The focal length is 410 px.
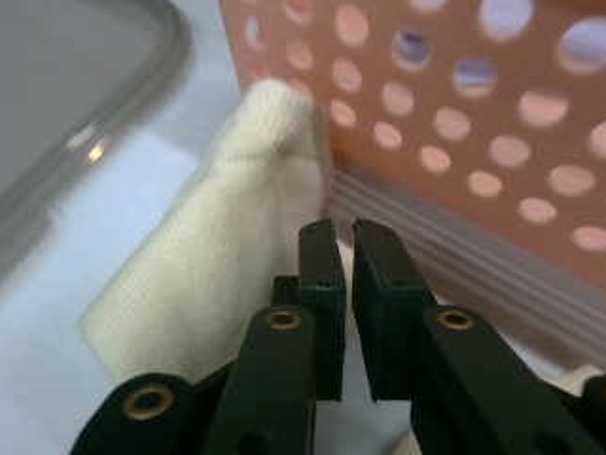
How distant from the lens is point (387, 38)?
9.1cm

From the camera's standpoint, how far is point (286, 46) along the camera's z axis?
112 mm

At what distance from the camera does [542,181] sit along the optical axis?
9.8cm

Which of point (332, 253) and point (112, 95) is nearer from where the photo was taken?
point (332, 253)

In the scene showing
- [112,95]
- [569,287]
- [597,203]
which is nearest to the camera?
[597,203]

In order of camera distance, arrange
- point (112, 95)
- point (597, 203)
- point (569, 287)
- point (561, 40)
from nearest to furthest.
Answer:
point (561, 40) → point (597, 203) → point (569, 287) → point (112, 95)

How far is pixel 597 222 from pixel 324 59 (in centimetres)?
7.9

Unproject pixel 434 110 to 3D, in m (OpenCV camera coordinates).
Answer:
(0.032, -0.029, 0.100)

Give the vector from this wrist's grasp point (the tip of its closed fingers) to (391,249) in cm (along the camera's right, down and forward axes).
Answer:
(0.8, -0.4, -2.8)

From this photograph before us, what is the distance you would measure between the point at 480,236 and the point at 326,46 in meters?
0.074

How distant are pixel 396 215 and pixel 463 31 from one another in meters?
0.064

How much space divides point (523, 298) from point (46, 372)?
0.137 meters

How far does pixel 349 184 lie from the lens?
0.453ft

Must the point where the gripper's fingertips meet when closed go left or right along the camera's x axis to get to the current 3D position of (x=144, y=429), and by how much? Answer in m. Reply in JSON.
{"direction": "left", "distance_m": 0.030}

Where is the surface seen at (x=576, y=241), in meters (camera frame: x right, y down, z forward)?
(0.073, 0.004, 0.108)

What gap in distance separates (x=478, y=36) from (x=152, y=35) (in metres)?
0.137

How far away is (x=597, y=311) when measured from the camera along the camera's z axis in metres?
0.119

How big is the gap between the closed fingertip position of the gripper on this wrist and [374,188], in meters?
0.036

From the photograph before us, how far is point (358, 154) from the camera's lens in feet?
0.437

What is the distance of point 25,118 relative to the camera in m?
0.149

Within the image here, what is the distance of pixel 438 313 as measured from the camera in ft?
0.226

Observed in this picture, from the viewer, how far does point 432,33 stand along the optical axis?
84 mm

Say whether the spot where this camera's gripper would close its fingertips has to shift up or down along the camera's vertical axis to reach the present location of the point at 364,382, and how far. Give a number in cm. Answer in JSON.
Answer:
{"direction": "down", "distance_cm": 3.3}

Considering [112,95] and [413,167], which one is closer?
[413,167]

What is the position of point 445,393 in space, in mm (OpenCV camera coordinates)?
(20, 23, 57)

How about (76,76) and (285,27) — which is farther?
(76,76)

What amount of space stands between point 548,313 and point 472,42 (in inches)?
3.26
